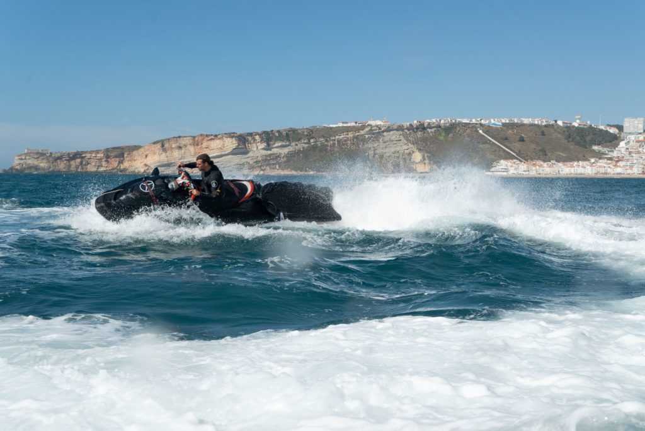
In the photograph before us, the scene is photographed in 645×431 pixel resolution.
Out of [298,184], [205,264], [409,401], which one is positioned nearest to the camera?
[409,401]

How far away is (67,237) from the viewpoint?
37.0ft

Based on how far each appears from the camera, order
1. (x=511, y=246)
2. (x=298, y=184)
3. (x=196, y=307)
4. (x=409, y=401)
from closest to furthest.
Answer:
(x=409, y=401), (x=196, y=307), (x=511, y=246), (x=298, y=184)

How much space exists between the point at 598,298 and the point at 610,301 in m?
0.17

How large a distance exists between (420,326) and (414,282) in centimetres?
232

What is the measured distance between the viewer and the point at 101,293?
22.3 ft

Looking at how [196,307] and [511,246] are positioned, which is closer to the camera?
[196,307]

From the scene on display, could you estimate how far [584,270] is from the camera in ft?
28.1

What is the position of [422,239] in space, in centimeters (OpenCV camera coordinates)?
(208, 49, 1150)

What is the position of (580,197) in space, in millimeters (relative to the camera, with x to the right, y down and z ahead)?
(15200, -1058, 32750)

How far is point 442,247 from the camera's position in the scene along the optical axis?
10.3m

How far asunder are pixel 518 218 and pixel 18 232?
11.6 metres

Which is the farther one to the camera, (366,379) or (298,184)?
(298,184)

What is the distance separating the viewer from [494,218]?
48.8 ft

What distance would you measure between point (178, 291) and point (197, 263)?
1.99 m

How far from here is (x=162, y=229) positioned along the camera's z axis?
11.8 metres

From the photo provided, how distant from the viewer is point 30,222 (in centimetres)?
1415

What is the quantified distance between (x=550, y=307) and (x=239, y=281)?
388cm

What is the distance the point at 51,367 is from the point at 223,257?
5.27 metres

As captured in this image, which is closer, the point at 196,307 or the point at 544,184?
the point at 196,307

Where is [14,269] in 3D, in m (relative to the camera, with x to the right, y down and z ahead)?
(-4.47, 0.78, 8.05)

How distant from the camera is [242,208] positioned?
40.3 ft

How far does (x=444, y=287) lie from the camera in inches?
290
